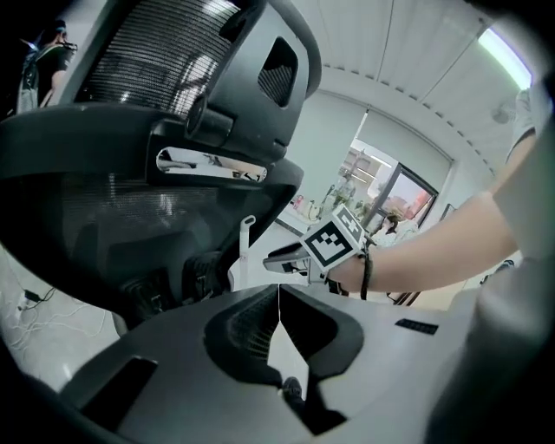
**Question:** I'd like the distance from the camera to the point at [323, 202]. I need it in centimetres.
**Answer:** Somewhere near 225.9 cm.

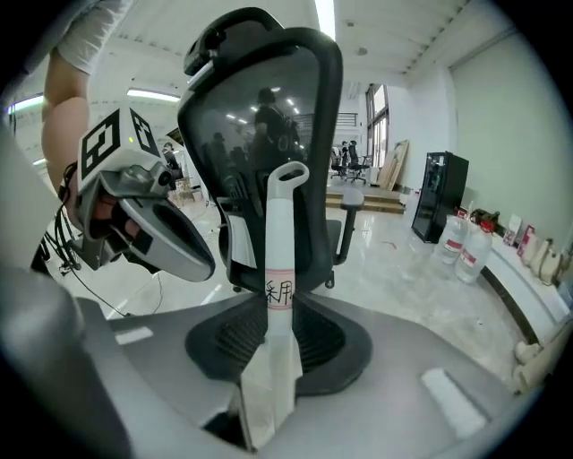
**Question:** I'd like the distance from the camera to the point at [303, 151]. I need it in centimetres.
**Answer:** Somewhere near 25.6 cm.

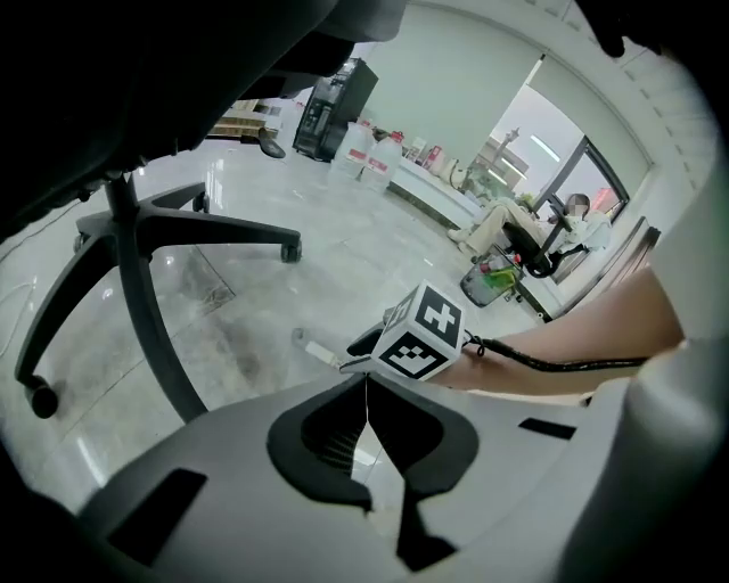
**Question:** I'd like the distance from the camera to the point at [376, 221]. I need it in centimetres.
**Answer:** Somewhere near 90.2 cm.

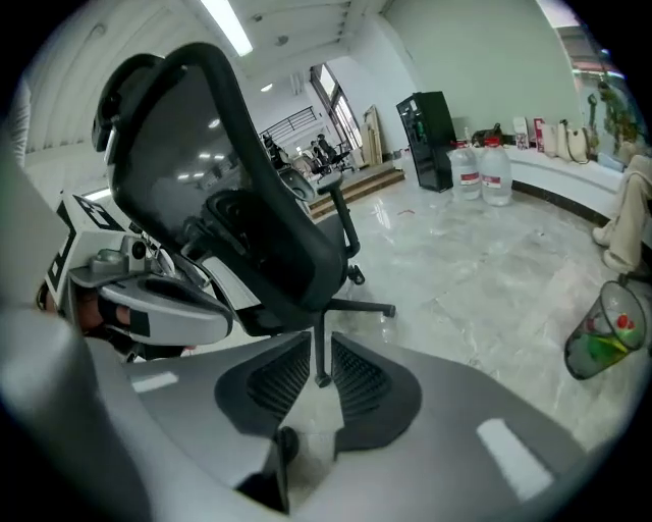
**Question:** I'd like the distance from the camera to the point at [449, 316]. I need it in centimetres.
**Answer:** Somewhere near 52.3 cm.

